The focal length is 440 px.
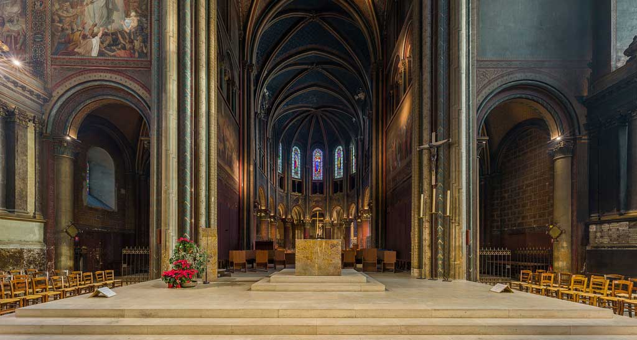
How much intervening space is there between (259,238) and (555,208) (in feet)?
91.7

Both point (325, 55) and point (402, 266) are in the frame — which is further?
point (325, 55)

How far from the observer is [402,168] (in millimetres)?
22516

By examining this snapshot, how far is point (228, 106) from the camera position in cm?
2402

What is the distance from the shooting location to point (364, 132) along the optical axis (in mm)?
42875

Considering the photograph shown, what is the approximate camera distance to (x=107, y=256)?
65.2 feet

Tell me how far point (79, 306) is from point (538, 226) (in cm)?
1701

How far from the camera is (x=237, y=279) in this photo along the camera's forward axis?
47.9ft

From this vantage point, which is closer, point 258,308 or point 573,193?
point 258,308

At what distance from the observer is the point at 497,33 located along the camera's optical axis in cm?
1631

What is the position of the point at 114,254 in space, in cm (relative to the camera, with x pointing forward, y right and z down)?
(2048, -952, 394)

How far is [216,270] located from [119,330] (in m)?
6.36

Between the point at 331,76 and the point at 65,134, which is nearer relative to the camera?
the point at 65,134

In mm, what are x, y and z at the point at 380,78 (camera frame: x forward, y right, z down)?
(29812, 4208, -6195)

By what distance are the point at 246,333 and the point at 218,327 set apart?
0.50 metres

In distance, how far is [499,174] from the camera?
21828 mm

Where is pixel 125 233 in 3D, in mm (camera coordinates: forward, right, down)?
(21516, -9477, 3098)

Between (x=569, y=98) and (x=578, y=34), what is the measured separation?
97.1 inches

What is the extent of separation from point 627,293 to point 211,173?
13.8 m

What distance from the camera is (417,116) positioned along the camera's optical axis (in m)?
16.7

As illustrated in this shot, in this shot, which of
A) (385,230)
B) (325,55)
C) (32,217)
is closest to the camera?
(32,217)

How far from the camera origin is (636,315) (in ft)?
29.1

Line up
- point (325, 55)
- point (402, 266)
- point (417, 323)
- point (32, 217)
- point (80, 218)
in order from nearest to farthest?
point (417, 323), point (32, 217), point (80, 218), point (402, 266), point (325, 55)
